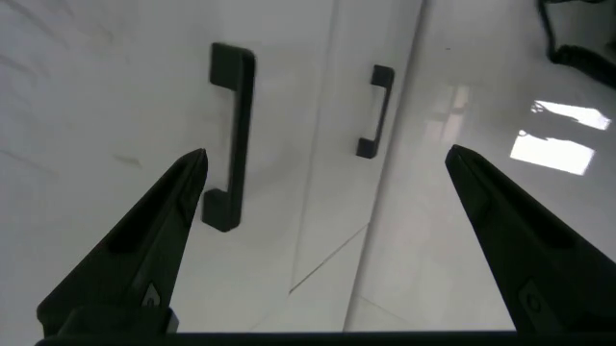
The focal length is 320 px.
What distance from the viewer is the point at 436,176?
52.9 cm

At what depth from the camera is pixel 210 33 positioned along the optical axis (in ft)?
0.503

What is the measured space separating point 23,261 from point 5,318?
0.081 ft

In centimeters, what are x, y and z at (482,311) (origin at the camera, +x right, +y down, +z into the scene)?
(29.0, 22.4, 52.8)

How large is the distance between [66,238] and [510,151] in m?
0.521

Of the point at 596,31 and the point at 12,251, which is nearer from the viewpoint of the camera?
the point at 12,251

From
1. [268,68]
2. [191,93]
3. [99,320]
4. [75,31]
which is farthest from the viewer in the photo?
[268,68]

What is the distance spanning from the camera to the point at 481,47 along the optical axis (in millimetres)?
456

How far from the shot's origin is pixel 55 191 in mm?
125

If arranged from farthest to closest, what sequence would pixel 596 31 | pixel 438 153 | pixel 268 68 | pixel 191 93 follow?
pixel 438 153
pixel 596 31
pixel 268 68
pixel 191 93

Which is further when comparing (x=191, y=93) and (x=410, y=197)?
(x=410, y=197)

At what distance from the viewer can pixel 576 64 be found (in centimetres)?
38.6

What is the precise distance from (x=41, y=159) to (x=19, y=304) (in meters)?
0.062

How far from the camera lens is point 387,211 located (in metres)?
0.594

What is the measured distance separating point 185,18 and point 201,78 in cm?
2.8

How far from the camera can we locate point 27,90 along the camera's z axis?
108 mm

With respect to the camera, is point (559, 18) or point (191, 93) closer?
point (191, 93)

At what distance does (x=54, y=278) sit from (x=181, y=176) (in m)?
0.088

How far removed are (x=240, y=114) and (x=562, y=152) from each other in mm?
458

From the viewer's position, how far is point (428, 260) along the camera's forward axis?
565mm

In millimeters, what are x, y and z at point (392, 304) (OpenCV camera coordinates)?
(164, 249, 626)

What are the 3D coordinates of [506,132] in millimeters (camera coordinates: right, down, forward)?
(288, -68, 459)

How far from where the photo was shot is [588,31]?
1.245 ft
